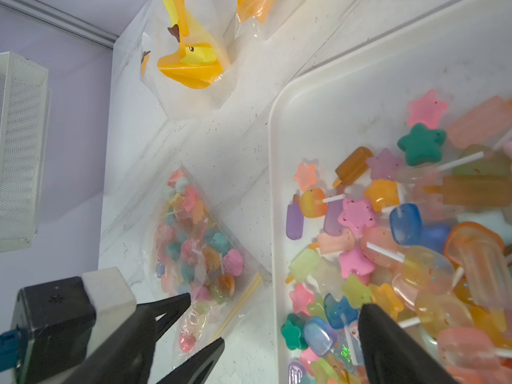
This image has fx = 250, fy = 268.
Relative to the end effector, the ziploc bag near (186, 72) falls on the left.
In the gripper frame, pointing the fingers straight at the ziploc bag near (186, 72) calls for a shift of 8 cm to the left and 6 cm up.
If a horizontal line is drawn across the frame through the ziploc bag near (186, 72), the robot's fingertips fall below it.
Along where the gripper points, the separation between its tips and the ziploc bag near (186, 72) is 25 cm.
